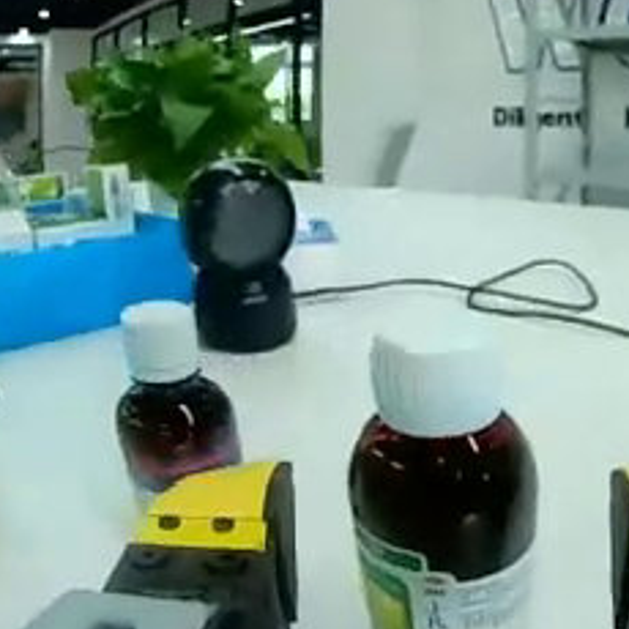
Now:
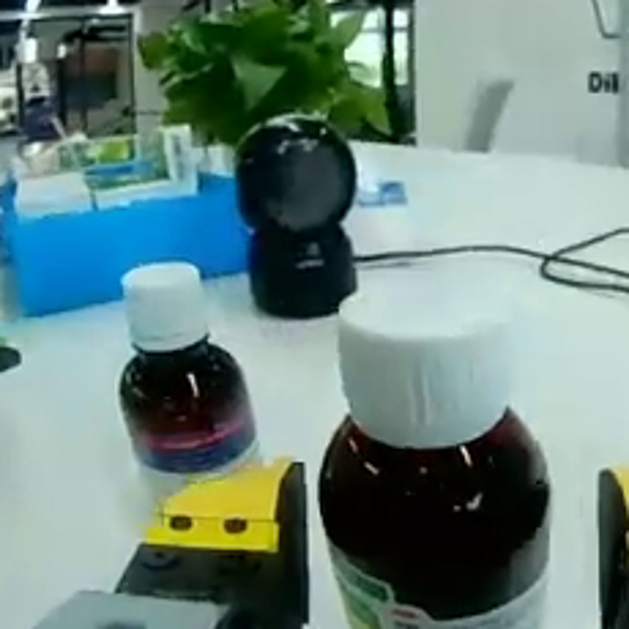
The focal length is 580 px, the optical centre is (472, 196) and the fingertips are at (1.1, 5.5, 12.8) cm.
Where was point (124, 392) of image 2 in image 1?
[121, 423]
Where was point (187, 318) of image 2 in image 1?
[182, 352]
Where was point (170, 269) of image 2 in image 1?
[163, 306]
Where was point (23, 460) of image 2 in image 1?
[1, 496]
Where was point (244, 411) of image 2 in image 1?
[235, 435]
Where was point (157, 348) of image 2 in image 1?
[155, 380]
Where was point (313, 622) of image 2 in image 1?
[300, 620]
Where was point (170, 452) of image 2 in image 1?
[173, 475]
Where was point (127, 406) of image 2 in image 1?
[125, 436]
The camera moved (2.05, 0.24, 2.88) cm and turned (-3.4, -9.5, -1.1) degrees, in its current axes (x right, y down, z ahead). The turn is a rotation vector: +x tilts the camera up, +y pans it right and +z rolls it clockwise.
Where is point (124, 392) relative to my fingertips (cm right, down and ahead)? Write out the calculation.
Same point in image 1: (121, 423)
Lens distortion: large, but it has little effect on this depth
Without the rotation = (121, 423) rotated by (3.4, 9.5, 1.1) degrees = (243, 363)
Disparity in x = 243 − 124 = 119 px
Pixels from centre = 243 − 472 = -229 px
Depth = (focal length × move right − pixels from centre × move ahead) ÷ disparity = (580 × 2.05 − (-229) × 2.88) ÷ 119 = (1189 − (-659.52)) ÷ 119 = 1848.52 ÷ 119 = 15.5 cm
Right of the camera ≈ -11.2 cm
Down from the camera ≈ 6.4 cm
From the fingertips = (right, down, depth) − fingertips = (-11.2, 6.4, 15.5) − (1.1, 5.5, 12.8) = (-12.3, 0.9, 2.7) cm
If I closed now, would that point be between the fingertips? no
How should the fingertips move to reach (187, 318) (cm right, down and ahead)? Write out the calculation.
Same point in image 1: (182, 352)
Lens distortion: large, but it has little effect on this depth
Without the rotation = (182, 352) rotated by (3.4, 9.5, 1.1) degrees = (295, 303)
Disparity in x = 295 − 187 = 108 px
Pixels from centre = 295 − 472 = -177 px
Depth = (focal length × move right − pixels from centre × move ahead) ÷ disparity = (580 × 2.05 − (-177) × 2.88) ÷ 108 = (1189 − (-509.76)) ÷ 108 = 1698.76 ÷ 108 = 15.7 cm
Right of the camera ≈ -8.6 cm
Down from the camera ≈ 3.7 cm
From the fingertips = (right, down, depth) − fingertips = (-8.6, 3.7, 15.7) − (1.1, 5.5, 12.8) = (-9.7, -1.8, 2.9) cm
If I closed now, would that point be between the fingertips? no
